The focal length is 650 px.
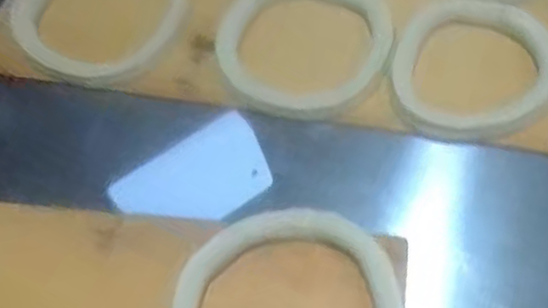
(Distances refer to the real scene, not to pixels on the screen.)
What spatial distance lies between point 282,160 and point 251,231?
12.5 centimetres

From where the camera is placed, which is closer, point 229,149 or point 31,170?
point 229,149

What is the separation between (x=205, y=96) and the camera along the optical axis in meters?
0.860

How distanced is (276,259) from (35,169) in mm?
472

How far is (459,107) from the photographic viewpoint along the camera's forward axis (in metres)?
0.728

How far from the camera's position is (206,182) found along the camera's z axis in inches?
28.75

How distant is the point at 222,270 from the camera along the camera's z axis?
0.632 meters

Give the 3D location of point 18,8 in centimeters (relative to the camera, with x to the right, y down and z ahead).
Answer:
(-34.9, -20.1, 96.6)

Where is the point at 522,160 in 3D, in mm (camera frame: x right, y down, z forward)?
(278, 7, 704)

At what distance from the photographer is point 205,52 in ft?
2.827

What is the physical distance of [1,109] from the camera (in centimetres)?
93.0

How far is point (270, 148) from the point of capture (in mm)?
745

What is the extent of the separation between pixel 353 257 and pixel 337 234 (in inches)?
1.06

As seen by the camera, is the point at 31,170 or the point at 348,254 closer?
the point at 348,254

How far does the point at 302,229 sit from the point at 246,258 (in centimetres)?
6.0

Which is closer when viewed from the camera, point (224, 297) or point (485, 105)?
point (224, 297)

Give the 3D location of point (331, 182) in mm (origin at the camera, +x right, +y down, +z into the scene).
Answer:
(64, 32, 719)

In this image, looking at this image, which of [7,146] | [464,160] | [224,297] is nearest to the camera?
[224,297]

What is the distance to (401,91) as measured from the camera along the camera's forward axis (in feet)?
2.444

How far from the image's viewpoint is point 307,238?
2.088 feet

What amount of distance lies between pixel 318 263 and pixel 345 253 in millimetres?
28

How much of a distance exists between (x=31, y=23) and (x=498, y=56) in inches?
24.24

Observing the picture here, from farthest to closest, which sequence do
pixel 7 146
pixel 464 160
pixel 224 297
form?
pixel 7 146 → pixel 464 160 → pixel 224 297
